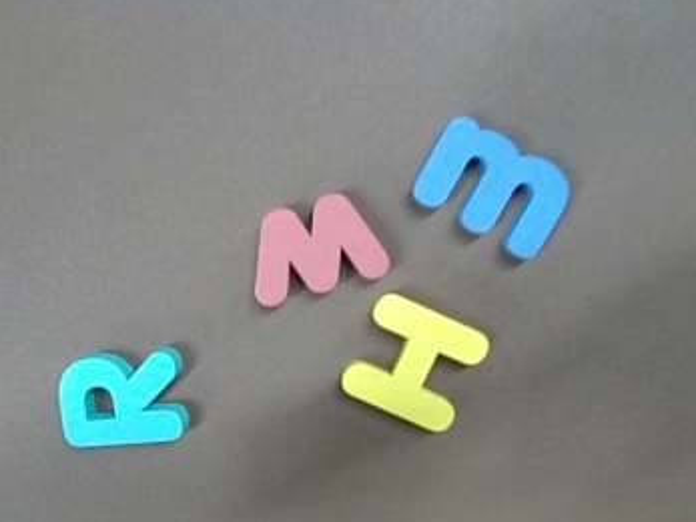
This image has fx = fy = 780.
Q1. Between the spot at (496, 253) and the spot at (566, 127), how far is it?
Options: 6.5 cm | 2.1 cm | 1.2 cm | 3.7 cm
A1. 3.7 cm

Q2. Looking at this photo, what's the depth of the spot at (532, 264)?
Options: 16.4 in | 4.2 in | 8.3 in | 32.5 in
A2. 8.3 in

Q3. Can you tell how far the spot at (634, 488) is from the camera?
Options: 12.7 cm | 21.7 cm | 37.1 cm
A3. 21.7 cm

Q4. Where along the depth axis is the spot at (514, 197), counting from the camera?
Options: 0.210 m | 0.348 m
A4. 0.210 m

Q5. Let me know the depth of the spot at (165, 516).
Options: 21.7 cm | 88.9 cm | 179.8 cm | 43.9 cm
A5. 21.7 cm

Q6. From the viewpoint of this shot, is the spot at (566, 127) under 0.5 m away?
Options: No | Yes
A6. Yes

